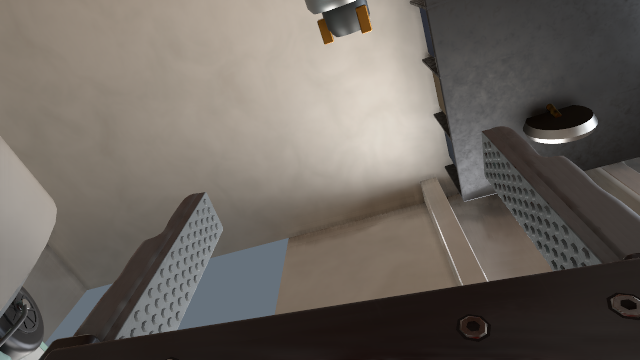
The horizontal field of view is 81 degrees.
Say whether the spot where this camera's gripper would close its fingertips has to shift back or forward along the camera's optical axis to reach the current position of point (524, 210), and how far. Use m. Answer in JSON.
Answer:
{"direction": "back", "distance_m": 0.041}

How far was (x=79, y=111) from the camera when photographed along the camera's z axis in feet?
9.778

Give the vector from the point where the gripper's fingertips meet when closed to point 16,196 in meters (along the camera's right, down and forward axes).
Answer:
(-0.035, 0.000, -0.120)

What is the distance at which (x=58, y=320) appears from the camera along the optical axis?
11.613 ft

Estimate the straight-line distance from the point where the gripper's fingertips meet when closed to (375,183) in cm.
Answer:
307.1

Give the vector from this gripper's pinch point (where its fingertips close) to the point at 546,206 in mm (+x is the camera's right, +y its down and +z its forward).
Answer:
(49, 5, -58)

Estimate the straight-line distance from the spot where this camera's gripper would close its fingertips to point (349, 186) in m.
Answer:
3.069

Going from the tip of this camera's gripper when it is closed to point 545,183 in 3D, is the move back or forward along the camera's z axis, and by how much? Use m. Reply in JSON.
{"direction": "back", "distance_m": 0.051}

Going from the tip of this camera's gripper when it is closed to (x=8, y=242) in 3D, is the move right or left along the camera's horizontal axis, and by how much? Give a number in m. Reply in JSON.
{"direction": "left", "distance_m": 0.032}

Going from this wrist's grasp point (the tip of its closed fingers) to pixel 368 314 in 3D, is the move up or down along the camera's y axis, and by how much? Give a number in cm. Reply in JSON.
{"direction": "down", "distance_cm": 2.1}

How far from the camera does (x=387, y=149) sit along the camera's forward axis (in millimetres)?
3034

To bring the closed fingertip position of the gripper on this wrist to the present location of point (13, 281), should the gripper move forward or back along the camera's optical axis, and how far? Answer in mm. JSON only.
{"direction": "back", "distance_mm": 126}

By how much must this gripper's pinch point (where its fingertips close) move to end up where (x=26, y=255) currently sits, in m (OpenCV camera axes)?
(-0.032, 0.004, -0.123)

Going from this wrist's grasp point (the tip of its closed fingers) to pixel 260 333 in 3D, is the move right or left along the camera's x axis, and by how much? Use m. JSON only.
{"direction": "left", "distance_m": 0.019}

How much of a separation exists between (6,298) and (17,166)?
1.7 centimetres

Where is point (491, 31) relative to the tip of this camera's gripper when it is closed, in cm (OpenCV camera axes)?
(95.6, -83.7, 195.2)

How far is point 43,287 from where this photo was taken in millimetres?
3488

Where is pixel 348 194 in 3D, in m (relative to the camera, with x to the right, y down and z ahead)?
(0.248, 0.126, 3.250)
